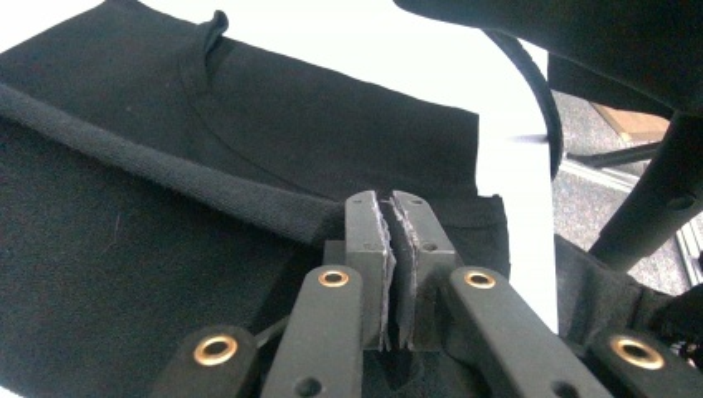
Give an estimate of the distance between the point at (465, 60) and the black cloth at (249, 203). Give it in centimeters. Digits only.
26.0
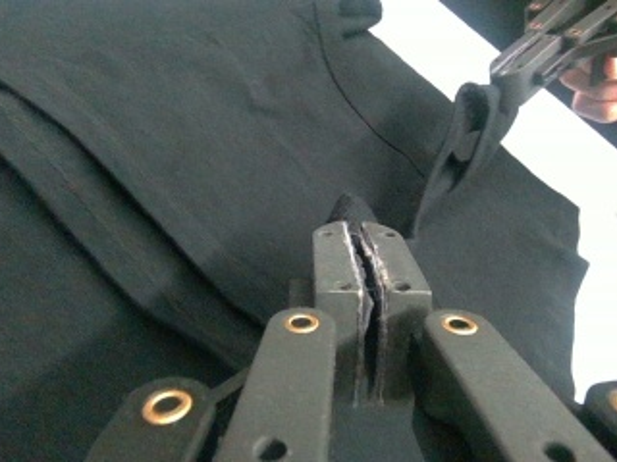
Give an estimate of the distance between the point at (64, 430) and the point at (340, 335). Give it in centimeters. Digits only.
8.5
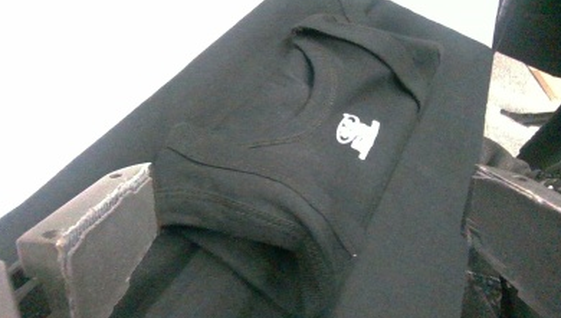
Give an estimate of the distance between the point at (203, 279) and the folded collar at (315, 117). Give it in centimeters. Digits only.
11.6
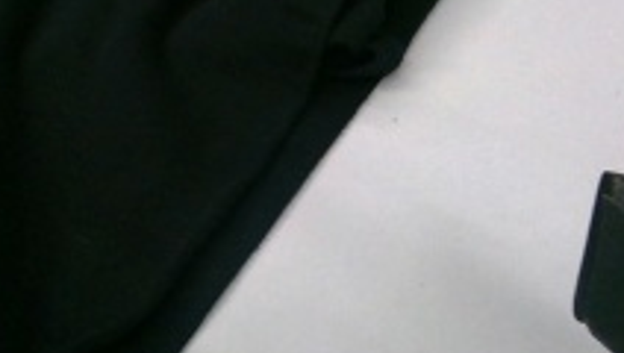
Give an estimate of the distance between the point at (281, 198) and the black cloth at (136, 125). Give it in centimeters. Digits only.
6.0
